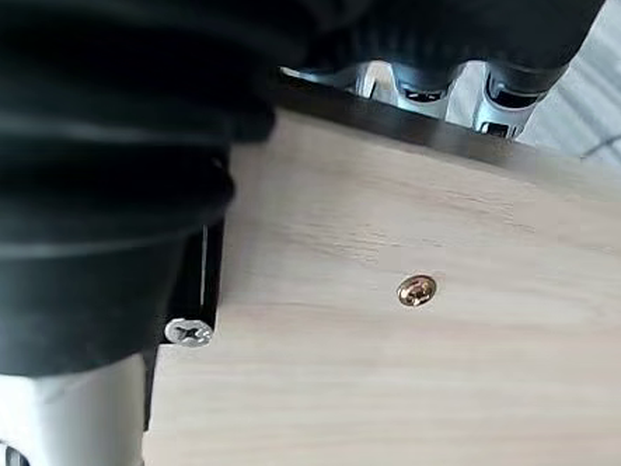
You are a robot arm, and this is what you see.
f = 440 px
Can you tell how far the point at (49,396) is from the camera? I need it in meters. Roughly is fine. Close to 0.09 m.
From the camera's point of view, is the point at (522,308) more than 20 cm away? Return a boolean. False
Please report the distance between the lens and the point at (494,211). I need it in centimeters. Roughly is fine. Close to 10 cm.
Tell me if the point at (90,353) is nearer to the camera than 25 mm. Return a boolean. False
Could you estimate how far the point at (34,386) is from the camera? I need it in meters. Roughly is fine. Roughly 0.09 m.
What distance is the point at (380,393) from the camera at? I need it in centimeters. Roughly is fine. Its depth is about 14 cm.
